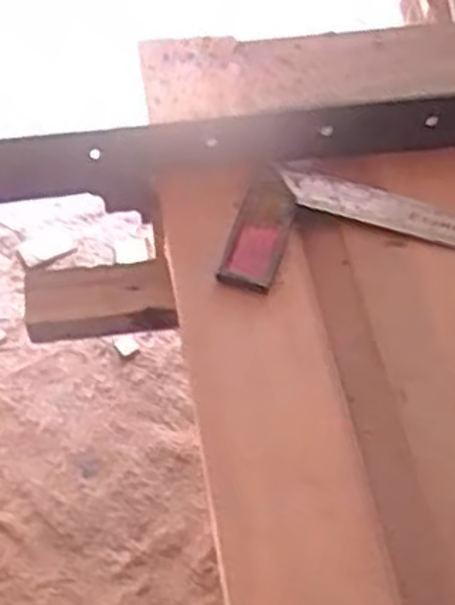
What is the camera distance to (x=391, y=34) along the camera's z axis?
854 millimetres

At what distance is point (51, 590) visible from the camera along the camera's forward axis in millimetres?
1325

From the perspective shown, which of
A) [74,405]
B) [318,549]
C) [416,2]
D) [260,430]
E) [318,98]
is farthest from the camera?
[74,405]

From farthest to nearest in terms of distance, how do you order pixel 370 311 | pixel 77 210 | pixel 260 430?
1. pixel 77 210
2. pixel 370 311
3. pixel 260 430

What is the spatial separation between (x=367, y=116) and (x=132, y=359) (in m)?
0.870

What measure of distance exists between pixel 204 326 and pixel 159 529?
83.1 cm

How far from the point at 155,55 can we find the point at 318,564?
493 mm

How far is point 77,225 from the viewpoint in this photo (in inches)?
67.27

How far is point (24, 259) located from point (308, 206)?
1.074 metres

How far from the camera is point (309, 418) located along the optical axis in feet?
1.953

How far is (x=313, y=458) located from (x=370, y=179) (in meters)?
0.265

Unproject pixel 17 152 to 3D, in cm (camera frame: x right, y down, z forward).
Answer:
(-16.7, -11.9, 70.3)

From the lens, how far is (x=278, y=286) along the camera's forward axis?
26.11 inches

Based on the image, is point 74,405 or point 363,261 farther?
point 74,405

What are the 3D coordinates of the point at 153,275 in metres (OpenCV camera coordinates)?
(-0.059, -0.022, 0.710)

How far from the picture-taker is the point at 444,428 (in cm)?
59.1

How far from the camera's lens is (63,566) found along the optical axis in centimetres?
134.4

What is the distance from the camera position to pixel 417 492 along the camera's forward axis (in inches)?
22.28

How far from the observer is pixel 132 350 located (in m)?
1.533

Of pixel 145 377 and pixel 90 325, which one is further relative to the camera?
pixel 145 377

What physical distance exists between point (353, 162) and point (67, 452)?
2.929 feet

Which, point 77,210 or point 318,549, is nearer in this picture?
point 318,549

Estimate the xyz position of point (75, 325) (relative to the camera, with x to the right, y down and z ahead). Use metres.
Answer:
(-0.119, 0.018, 0.692)
